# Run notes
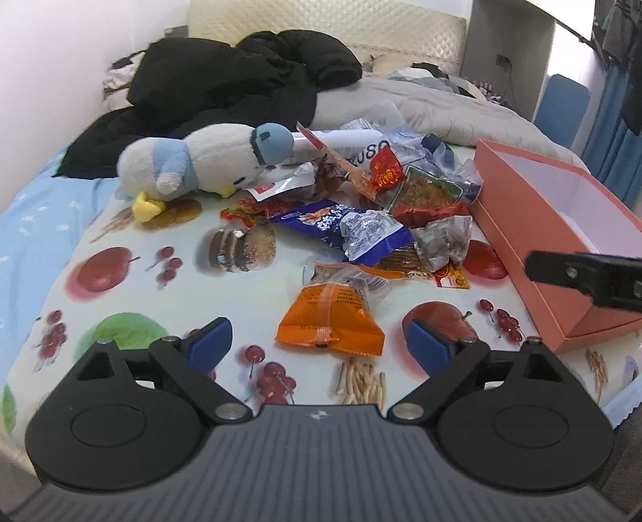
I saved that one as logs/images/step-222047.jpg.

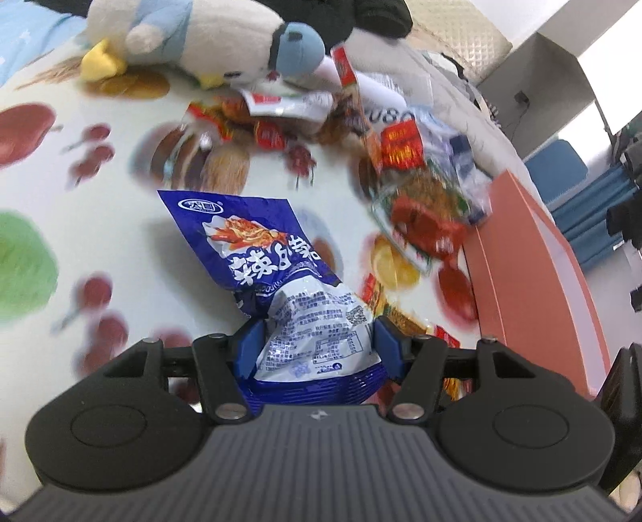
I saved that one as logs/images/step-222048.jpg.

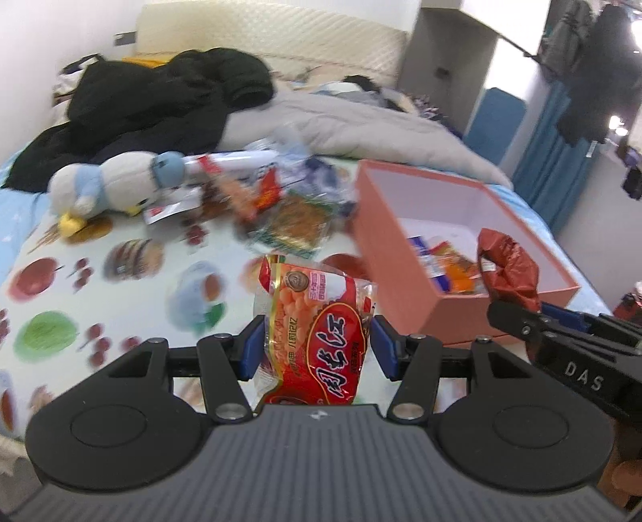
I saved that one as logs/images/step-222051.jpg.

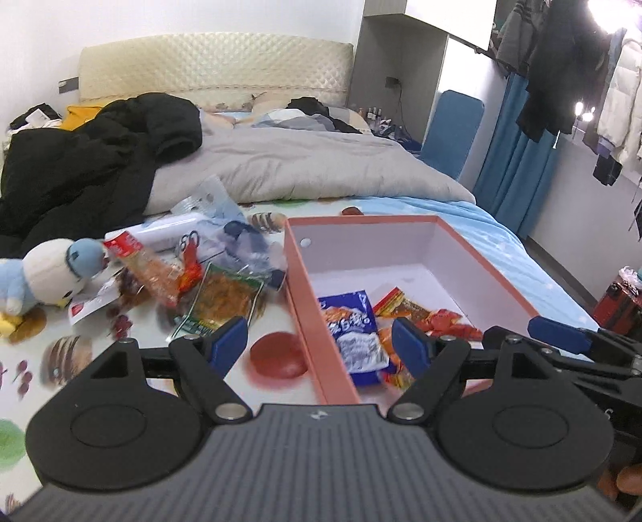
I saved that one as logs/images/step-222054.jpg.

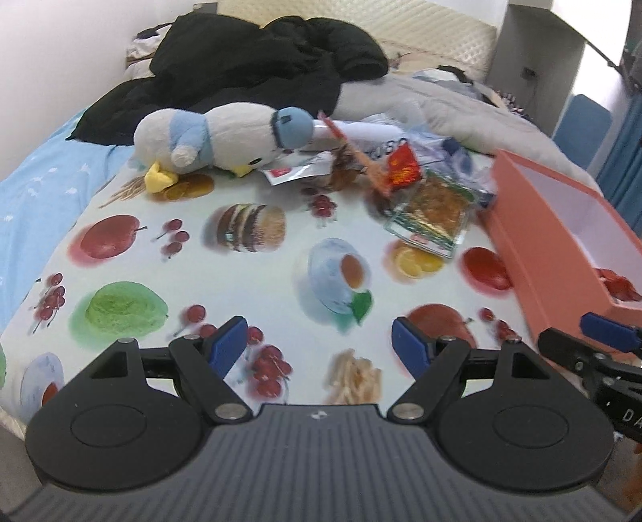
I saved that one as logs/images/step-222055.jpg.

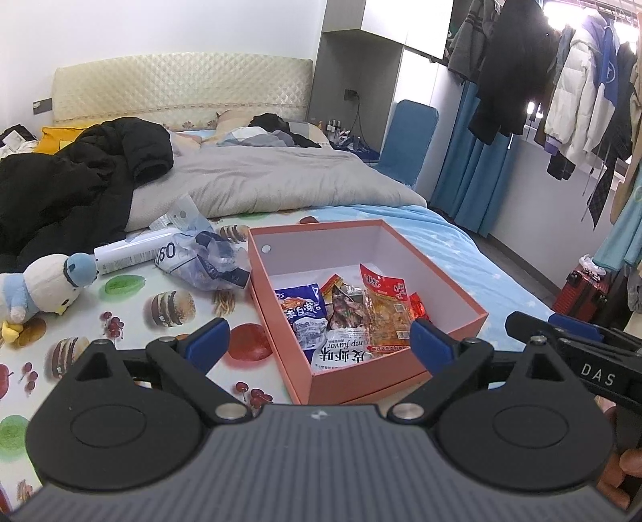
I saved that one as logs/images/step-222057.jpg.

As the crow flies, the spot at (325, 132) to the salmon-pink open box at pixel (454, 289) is 192.3 cm.
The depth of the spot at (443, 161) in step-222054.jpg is 169.0 cm.
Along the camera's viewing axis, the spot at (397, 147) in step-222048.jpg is 36.0 cm out.
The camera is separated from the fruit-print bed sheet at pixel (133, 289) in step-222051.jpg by 34.6 cm.
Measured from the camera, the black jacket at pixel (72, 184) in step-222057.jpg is 52.5 cm away.
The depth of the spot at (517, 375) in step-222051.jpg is 7.2 cm.
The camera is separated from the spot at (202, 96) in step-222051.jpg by 67.7 cm.
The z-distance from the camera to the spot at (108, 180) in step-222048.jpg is 17.2 cm.
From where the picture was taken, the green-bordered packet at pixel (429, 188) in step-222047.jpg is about 42.6 cm away.
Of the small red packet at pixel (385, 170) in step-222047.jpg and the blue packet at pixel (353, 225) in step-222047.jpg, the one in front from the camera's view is the blue packet.
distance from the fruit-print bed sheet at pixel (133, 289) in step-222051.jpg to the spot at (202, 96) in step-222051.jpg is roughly 57.3 cm
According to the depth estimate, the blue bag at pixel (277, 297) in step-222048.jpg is 13.8 cm from the camera.
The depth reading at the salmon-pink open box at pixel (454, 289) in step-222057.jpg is 47.8 cm.
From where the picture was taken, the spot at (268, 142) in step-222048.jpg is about 25.8 cm away.
